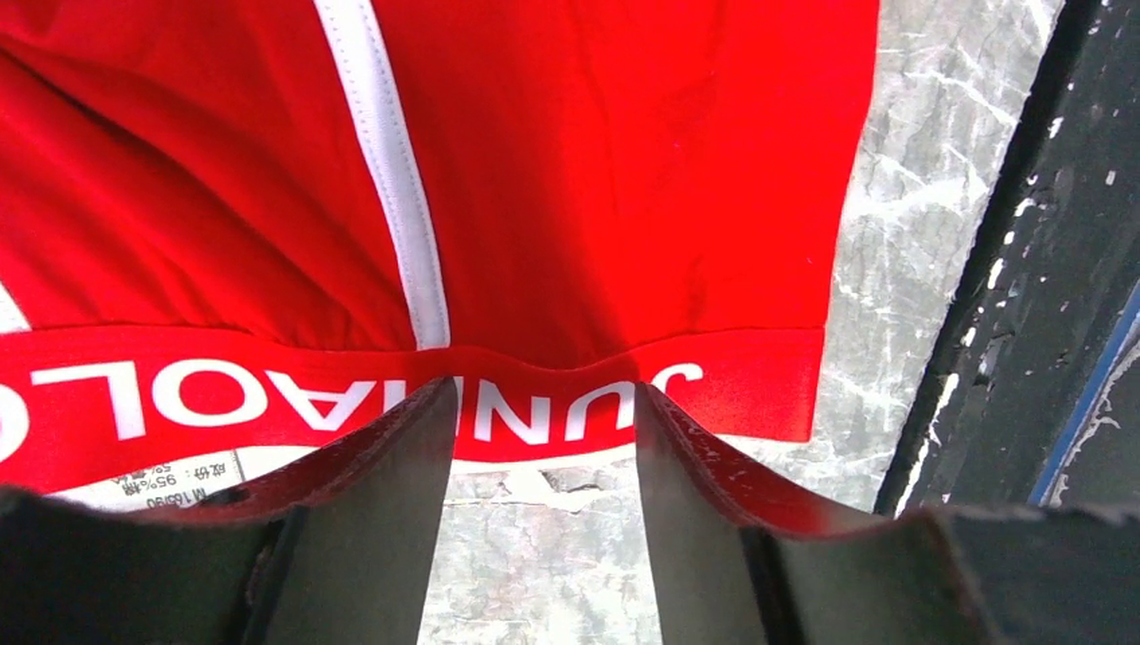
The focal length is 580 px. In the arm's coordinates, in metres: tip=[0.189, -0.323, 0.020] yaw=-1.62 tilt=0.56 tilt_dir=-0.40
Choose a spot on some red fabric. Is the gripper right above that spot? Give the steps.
Red fabric: pixel (635, 128)
Where the gripper would land: (540, 381)
Offset right in the picture ≈ 0.023 m
Offset up in the picture ≈ 0.064 m
Picture right, in the arm's axes = (cos(yaw), sin(yaw)) = (cos(-1.62), sin(-1.62)) = (-0.049, -0.999)
Picture up, in the arm's axes = (-sin(yaw), cos(yaw)) = (0.999, -0.049)
Move = offset right × picture right + offset up × picture up = 0.023 × (-0.049, -0.999) + 0.064 × (0.999, -0.049) = (0.063, -0.026) m
Goal = tip + move = (0.189, -0.323) + (0.063, -0.026) = (0.252, -0.349) m
Distance to move = √(0.063² + (-0.026)²) = 0.068 m
Lined up (within 0.02 m)? 0.068 ≥ 0.02, so no
